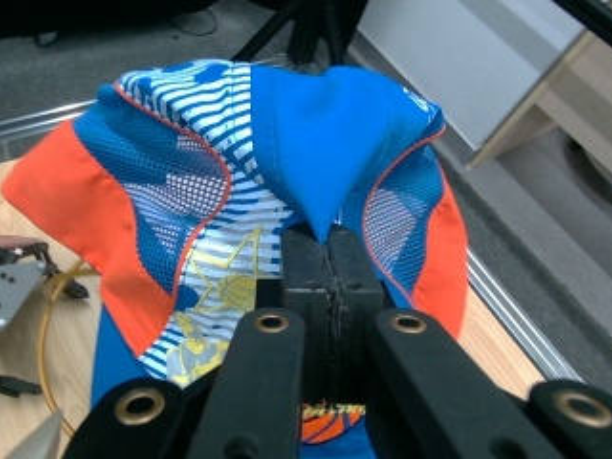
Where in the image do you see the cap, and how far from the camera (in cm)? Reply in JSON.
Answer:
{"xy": [297, 144], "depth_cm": 11.7}

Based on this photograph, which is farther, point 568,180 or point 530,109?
point 568,180

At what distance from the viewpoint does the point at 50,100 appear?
1.29 metres

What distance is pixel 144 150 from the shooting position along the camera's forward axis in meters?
0.13

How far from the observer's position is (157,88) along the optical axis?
0.12 metres

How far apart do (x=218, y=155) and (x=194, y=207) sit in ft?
0.07

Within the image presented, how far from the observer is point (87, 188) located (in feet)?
0.48

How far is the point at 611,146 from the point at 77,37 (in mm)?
1795

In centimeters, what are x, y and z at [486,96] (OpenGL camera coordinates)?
(61.4, 45.4, -145.5)

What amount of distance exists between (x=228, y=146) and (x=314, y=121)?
1.07 inches

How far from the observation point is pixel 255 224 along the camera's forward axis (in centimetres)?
12.3

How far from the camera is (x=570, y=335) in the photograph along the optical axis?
135.8 cm

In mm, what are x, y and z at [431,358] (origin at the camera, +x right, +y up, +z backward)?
(19, -19, -64)

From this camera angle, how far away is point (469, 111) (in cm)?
152.9

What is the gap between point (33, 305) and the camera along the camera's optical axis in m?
0.41

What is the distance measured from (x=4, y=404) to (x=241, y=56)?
4.587ft

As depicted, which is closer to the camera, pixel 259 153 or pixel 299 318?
pixel 299 318

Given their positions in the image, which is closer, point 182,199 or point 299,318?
point 299,318
